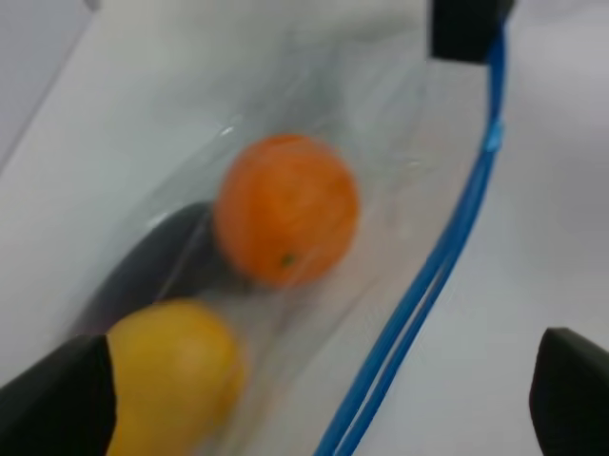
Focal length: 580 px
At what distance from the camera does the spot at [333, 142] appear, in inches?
15.4
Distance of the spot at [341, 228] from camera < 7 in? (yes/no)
No.
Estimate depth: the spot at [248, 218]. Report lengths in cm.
31.2
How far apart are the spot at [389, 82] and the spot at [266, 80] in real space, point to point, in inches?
3.7
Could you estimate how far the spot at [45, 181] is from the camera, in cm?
44.6
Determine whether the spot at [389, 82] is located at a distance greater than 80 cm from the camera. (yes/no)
No.
